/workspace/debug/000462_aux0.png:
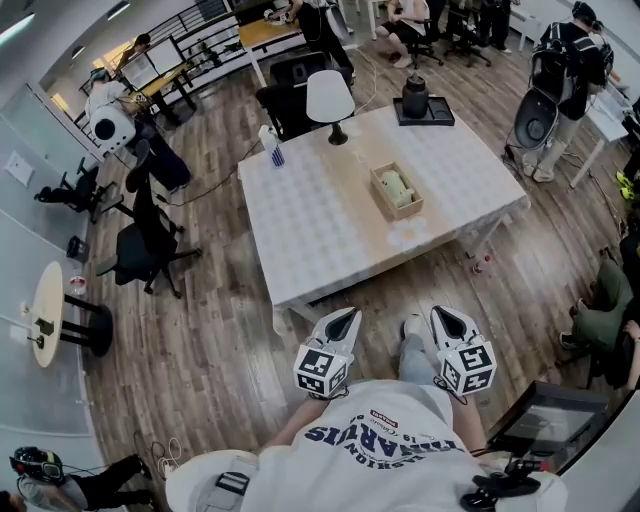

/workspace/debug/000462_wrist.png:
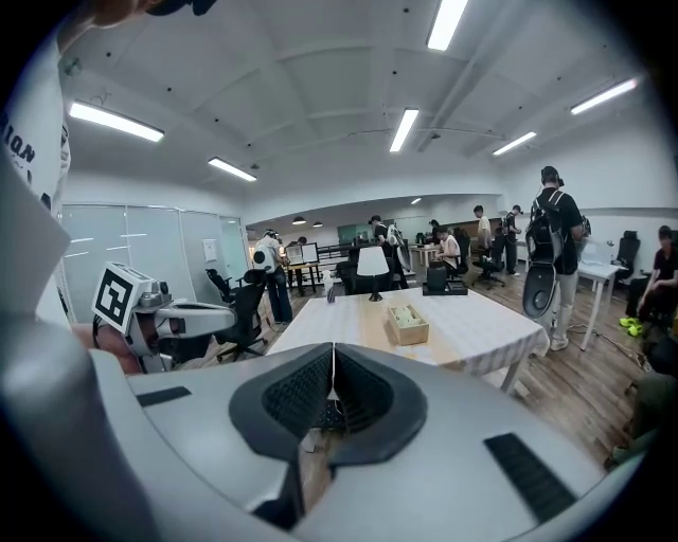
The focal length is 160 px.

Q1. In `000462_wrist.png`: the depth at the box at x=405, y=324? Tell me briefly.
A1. 0.59 m, roughly.

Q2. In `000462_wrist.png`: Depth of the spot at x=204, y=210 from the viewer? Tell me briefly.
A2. I'd say 2.95 m.

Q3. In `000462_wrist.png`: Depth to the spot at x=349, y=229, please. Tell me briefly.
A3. Looks like 5.54 m.

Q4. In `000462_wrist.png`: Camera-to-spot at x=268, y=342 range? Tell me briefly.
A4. It's about 1.98 m away.

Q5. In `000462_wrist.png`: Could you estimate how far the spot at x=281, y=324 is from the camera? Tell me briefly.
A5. Depth: 2.49 m.

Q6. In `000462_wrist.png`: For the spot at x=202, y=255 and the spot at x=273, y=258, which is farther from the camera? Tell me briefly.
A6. It would be the spot at x=202, y=255.

